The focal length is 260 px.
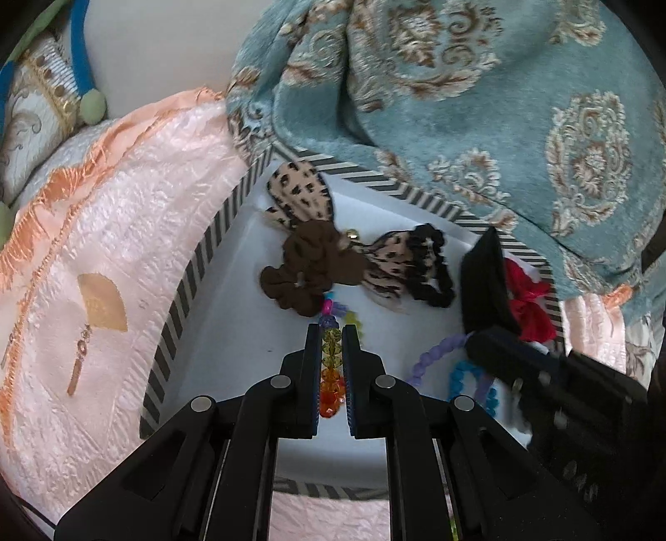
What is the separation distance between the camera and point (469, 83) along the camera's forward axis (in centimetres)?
17.9

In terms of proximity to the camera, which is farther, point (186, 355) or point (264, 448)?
point (186, 355)

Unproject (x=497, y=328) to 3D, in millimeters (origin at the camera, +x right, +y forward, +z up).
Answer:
(94, 120, -31)

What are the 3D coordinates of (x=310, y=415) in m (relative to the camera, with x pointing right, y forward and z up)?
(-0.006, 0.069, -0.043)

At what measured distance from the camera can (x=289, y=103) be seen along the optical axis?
0.21 metres

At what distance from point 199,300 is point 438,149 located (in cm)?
27.4

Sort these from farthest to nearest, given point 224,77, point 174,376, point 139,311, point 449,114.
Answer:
point 224,77
point 449,114
point 139,311
point 174,376

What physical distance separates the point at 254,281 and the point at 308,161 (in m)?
0.10

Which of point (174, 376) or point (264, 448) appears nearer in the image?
point (264, 448)

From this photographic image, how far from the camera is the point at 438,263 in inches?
8.07

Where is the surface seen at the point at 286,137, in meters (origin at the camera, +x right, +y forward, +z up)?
(-0.042, 0.221, 0.130)

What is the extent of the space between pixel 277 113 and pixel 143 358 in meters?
0.24

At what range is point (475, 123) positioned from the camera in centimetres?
21.8

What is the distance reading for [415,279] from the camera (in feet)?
0.59

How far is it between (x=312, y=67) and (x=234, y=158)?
4.74 inches

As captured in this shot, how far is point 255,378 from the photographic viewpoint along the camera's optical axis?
0.14m

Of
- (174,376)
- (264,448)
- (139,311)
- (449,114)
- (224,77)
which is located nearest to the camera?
(264,448)

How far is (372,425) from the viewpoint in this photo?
0.07 meters

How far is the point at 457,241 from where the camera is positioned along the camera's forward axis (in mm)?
235

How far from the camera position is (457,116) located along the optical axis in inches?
8.52

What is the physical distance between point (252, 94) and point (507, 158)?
0.29m

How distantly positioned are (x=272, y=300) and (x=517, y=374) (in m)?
0.15

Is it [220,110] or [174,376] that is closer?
[174,376]
